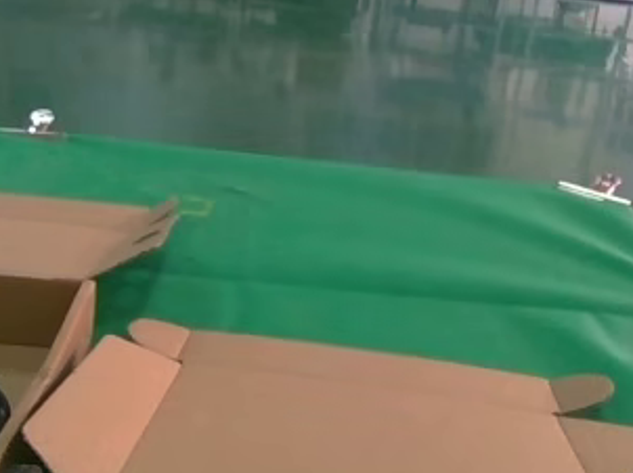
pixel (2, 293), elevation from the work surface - 34 millimetres
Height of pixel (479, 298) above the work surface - 0 millimetres
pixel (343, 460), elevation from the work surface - 31 millimetres
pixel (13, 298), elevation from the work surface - 31 millimetres
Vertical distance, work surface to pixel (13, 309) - 24 millimetres
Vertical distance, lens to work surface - 313 millimetres
